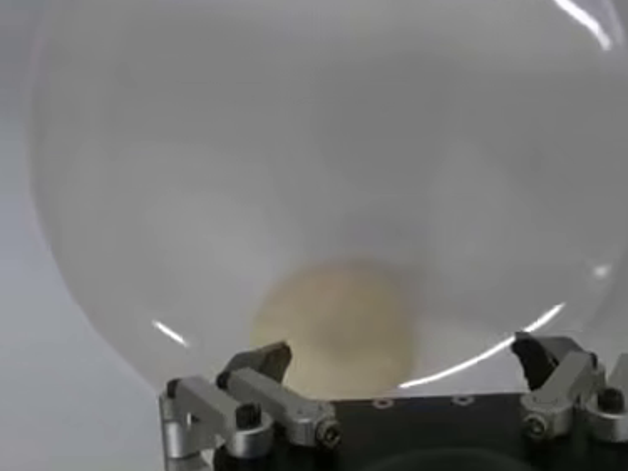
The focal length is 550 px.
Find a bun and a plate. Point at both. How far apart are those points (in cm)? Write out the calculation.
Bun: pixel (335, 322), depth ≈ 29.7 cm
Plate: pixel (337, 106), depth ≈ 30.2 cm
Gap across the image ≈ 11.7 cm
Depth gap = 30.2 - 29.7 = 0.5 cm
Straight-line distance = √(gap across the image² + depth gap²) = √(11.7² + 0.5²) = 11.7 cm
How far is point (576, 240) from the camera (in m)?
0.312
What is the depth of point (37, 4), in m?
0.289
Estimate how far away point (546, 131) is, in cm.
31.0
